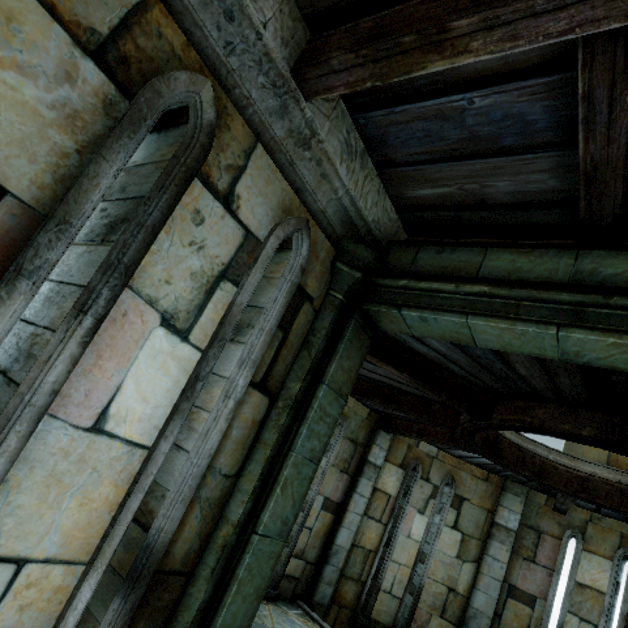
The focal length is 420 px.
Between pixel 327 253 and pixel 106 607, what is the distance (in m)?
2.48

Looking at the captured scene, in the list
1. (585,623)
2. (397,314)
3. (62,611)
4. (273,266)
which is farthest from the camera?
(585,623)

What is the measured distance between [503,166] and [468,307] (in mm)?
864

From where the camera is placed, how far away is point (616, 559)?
26.7ft

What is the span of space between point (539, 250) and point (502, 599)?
30.1ft

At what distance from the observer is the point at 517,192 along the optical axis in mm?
2732

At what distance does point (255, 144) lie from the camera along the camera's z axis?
241 centimetres

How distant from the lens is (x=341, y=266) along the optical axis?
3069mm

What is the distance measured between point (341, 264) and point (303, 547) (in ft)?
23.0

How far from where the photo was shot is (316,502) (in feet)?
26.8

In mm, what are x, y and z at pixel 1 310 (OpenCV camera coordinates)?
(-1139, -10, 1502)

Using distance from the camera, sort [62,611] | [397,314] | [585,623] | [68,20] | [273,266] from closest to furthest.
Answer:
[68,20] < [62,611] < [273,266] < [397,314] < [585,623]

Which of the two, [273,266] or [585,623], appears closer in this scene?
[273,266]

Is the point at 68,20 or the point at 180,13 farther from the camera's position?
the point at 180,13

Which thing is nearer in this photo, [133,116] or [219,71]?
[133,116]

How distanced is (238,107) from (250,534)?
2579 mm

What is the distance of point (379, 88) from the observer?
2.51 meters

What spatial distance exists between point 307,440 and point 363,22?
2.47 meters

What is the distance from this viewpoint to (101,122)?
176 centimetres

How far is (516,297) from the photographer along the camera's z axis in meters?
2.55

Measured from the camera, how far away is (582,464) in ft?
23.3

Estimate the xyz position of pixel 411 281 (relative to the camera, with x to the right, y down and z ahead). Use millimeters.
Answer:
(678, -216, 2952)

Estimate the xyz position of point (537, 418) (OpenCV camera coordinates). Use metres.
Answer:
(2.55, 1.21, 4.77)
